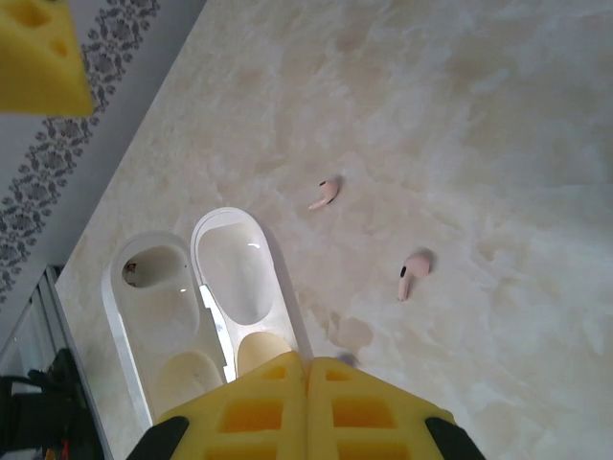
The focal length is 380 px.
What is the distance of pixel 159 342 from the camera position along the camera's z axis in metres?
0.09

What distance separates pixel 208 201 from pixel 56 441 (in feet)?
1.11

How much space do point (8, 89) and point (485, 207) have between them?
24.6 centimetres

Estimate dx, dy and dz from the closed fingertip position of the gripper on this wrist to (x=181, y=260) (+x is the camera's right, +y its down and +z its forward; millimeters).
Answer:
(-34, -28, 6)

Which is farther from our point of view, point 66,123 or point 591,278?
point 66,123

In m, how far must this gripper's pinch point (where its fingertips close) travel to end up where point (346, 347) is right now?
0.19

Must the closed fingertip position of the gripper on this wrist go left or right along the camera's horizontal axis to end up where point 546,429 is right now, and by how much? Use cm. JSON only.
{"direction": "right", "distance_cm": 12.2}

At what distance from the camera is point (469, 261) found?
23.8 centimetres

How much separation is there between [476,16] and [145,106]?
0.57 meters

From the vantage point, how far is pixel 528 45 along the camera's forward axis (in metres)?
0.25

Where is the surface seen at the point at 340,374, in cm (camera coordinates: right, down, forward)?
(0.7, 3.0, 8.0)

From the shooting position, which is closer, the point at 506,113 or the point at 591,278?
the point at 591,278

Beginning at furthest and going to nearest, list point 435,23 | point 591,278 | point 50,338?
point 50,338 → point 435,23 → point 591,278

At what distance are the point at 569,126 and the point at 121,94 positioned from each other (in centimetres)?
65.2

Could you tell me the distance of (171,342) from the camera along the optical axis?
92mm

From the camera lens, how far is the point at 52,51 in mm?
116

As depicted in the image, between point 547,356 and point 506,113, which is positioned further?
point 506,113

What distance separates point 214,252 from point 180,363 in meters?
0.03

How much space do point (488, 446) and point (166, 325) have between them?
198 millimetres

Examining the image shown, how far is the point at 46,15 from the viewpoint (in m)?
0.12

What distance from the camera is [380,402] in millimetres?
70

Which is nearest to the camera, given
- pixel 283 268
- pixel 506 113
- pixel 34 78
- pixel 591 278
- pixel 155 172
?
pixel 283 268

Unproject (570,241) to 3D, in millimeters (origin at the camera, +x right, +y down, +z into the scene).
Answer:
(147, 4, 208)

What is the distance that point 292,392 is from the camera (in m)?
0.07

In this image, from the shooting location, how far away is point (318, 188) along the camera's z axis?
13.13 inches

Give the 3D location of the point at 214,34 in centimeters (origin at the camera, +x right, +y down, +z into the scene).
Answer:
(-13.4, -28.8, 54.2)

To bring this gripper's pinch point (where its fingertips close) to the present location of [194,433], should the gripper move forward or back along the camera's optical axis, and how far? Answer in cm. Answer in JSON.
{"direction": "back", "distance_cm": 3.4}
